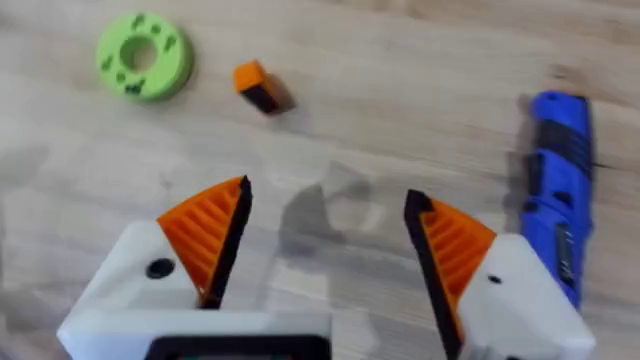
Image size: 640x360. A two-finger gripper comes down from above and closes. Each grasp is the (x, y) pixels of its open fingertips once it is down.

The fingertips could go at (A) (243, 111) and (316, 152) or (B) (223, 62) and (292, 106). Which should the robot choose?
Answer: B

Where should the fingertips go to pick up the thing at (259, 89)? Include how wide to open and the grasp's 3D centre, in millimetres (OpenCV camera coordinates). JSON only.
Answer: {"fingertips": [[230, 94], [280, 75]], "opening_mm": 44, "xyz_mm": [-56, -73, 298]}

